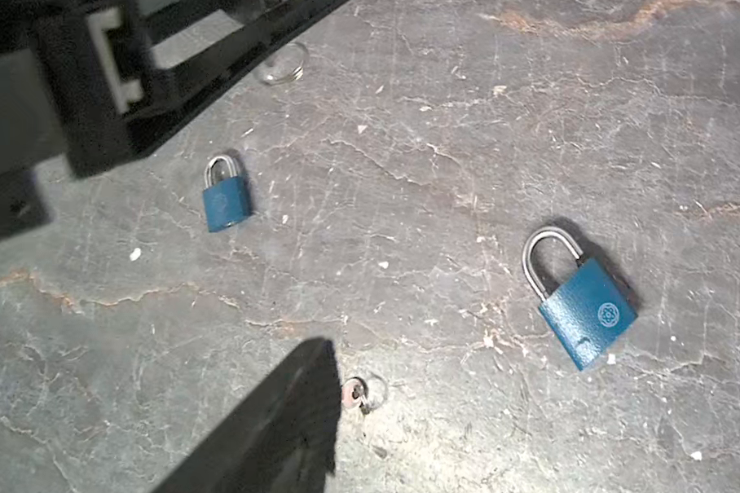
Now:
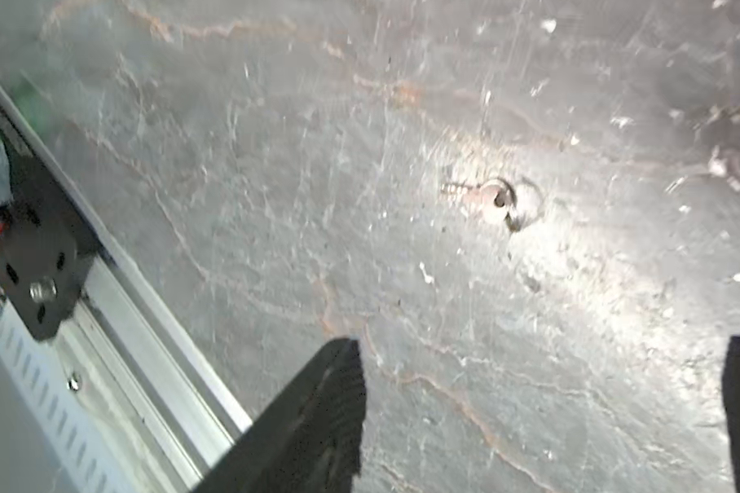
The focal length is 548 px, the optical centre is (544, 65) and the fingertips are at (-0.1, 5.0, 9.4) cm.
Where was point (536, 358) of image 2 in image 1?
out of view
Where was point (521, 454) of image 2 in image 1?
out of view
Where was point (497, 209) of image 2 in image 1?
[354, 400]
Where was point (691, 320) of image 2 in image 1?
[483, 449]
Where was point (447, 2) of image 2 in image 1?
[316, 256]
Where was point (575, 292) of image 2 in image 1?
[410, 450]
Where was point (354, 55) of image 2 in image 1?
[246, 302]
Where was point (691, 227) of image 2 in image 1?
[477, 384]
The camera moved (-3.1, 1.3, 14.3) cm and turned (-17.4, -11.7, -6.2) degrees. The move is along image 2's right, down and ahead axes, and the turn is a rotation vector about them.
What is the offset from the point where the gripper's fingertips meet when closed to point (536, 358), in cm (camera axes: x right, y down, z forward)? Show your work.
Match in image 1: out of view, so can't triangulate
Depth by eye ~ 19.6 cm
Right of the camera ~ -0.3 cm
Down from the camera ~ 9.8 cm
Offset = (right, down, depth) - fingertips = (-0.3, 9.8, 19.6) - (-0.1, 5.0, 9.4) = (-0.2, 4.8, 10.2) cm
Would closing now pinch that exact spot? no
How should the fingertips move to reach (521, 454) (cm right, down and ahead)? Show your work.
Match in image 1: out of view, so can't triangulate
Depth by eye ~ 19.8 cm
Right of the camera ~ -0.8 cm
Down from the camera ~ 13.2 cm
Offset = (right, down, depth) - fingertips = (-0.8, 13.2, 19.8) - (-0.1, 5.0, 9.4) = (-0.7, 8.2, 10.4) cm
Would closing now pinch that exact spot? no
